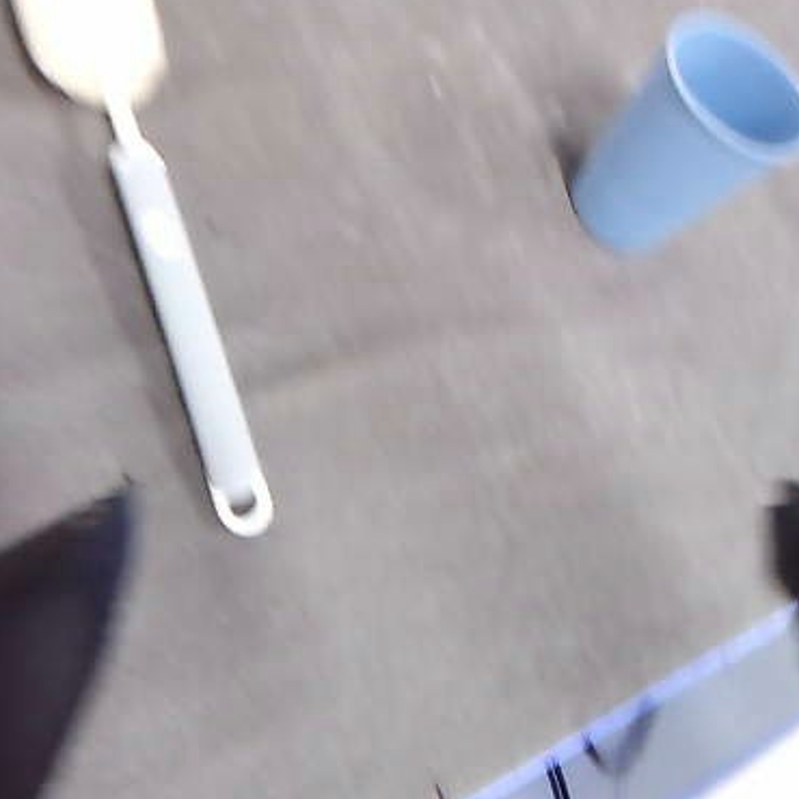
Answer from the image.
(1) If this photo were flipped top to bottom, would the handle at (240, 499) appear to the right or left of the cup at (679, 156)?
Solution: Left
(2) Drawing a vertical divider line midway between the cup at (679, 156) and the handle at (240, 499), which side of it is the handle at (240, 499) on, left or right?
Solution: Left
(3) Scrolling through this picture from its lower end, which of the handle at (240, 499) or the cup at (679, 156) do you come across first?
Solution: The handle
